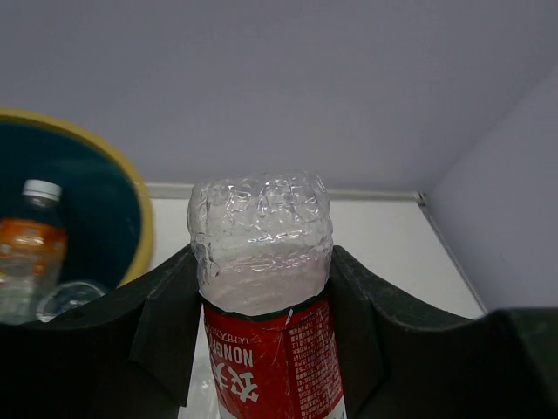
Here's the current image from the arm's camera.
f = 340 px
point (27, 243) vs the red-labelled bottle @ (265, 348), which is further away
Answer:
Point (27, 243)
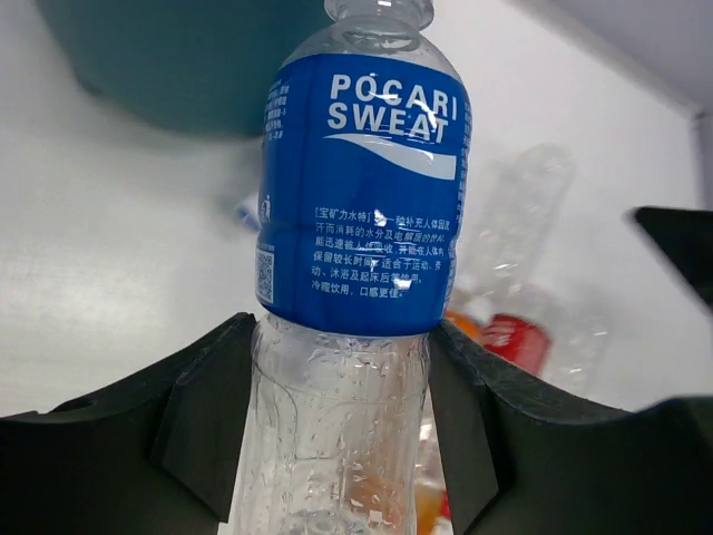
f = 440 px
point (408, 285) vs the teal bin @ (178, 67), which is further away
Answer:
The teal bin @ (178, 67)
